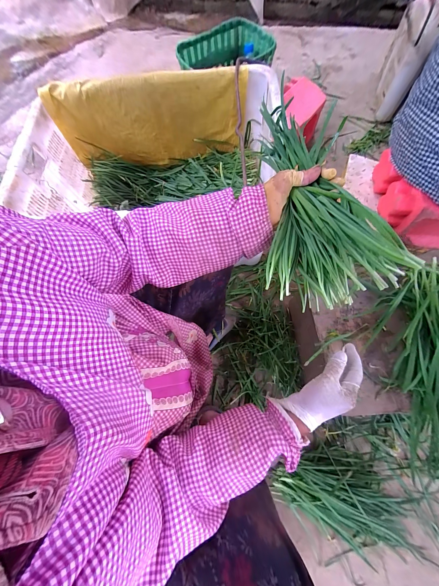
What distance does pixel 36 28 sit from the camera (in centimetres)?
129.9

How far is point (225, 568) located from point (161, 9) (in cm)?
251.0

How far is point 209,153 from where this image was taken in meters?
0.763

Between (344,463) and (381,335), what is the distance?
0.371 metres

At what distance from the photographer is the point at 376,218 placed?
25.6cm

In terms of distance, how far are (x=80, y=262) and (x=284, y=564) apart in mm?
447

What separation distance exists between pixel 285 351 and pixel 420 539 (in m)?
0.523

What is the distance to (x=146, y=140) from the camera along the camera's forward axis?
2.401 feet

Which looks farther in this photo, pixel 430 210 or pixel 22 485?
pixel 430 210

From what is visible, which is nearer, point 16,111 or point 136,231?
point 136,231

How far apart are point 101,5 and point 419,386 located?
229.4 cm

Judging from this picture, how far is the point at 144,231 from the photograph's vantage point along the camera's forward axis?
1.067ft

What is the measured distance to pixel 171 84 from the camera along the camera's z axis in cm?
58.7

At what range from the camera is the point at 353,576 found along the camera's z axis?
513mm

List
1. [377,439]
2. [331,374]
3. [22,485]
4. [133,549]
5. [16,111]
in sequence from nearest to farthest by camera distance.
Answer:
[22,485] < [133,549] < [331,374] < [377,439] < [16,111]

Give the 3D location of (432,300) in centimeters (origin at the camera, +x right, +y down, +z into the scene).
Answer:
(42.0, 1.4, 42.3)

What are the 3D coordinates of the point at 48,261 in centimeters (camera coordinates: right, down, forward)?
(-17.0, -3.2, 21.4)

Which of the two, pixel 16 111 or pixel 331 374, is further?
pixel 16 111

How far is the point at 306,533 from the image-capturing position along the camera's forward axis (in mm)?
542

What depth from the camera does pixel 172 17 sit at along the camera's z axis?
1.392m

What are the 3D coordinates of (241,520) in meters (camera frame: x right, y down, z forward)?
(0.031, 0.316, 0.298)

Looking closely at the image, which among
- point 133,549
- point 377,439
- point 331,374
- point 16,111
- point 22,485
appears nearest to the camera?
point 22,485

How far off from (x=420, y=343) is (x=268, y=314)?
14.72 inches
